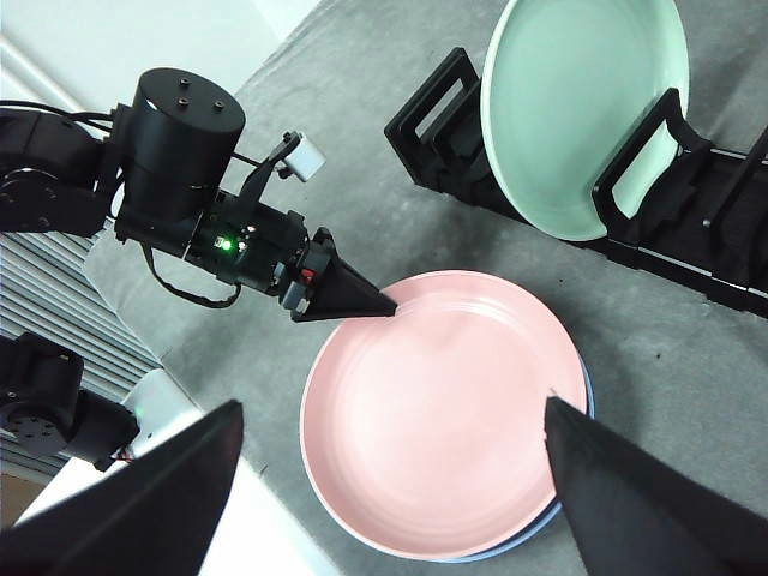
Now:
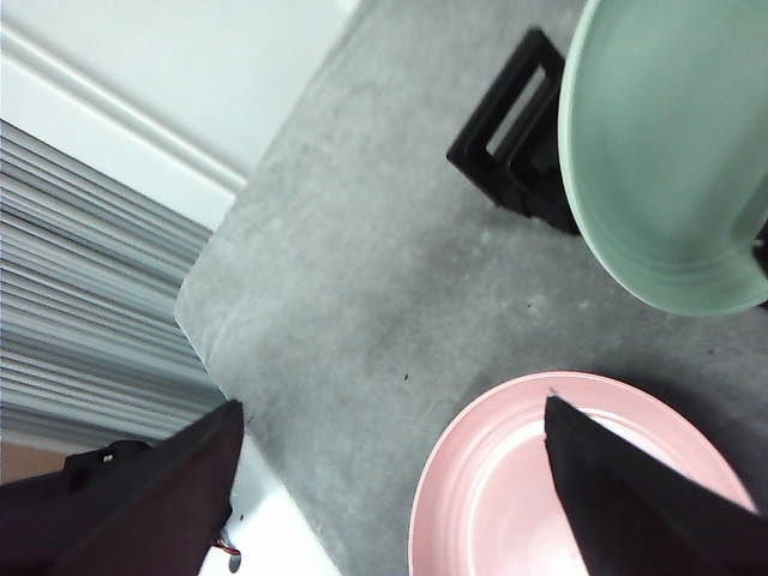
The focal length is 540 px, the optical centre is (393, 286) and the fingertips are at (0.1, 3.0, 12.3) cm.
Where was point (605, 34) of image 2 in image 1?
[515, 32]
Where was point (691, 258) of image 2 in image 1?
[557, 205]
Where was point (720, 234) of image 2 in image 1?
[575, 193]
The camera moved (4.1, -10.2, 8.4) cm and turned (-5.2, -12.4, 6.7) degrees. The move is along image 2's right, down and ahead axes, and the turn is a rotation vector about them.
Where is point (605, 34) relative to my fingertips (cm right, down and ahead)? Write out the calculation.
In image 1: (515, 32)
Lens distortion: small
Corrected for the turn = (515, 32) rotated by (5.2, 12.4, -6.7) degrees = (618, -74)
Shift in y = -74 − 34 = -108 px
Pixels from centre = -74 − 286 = -360 px
Depth = (focal length × move down − pixels from centre × move ahead) / shift = (540 × (-10.2) − (-360) × 8.4) / (-108) = (-5508 − (-3024)) / (-108) = -2484 / (-108) = 23.0 cm
Right of the camera = (x − centre x) × depth / focal length = (605 − 393) × 23.0 / 540 = 9.0 cm
Down from the camera = (y − centre y) × depth / focal length = (34 − 286) × 23.0 / 540 = -10.7 cm
From the fingertips = (right, down, depth) − fingertips = (9.0, -10.7, 23.0) − (0.1, 3.0, 12.3) = (8.9, -13.7, 10.7) cm
Between the fingers? no
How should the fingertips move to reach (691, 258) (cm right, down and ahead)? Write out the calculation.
In image 1: (557, 205)
Lens distortion: small
Corrected for the turn = (557, 205) rotated by (5.2, 12.4, -6.7) degrees = (685, 115)
Shift in y = 115 − 258 = -143 px
Pixels from centre = 115 − 286 = -171 px
Depth = (focal length × move down − pixels from centre × move ahead) / shift = (540 × (-10.2) − (-171) × 8.4) / (-143) = (-5508 − (-1436.4)) / (-143) = -4071.6 / (-143) = 28.5 cm
Right of the camera = (x − centre x) × depth / focal length = (691 − 393) × 28.5 / 540 = 15.7 cm
Down from the camera = (y − centre y) × depth / focal length = (258 − 286) × 28.5 / 540 = -1.5 cm
From the fingertips = (right, down, depth) − fingertips = (15.7, -1.5, 28.5) − (0.1, 3.0, 12.3) = (15.6, -4.5, 16.2) cm
Between the fingers? no
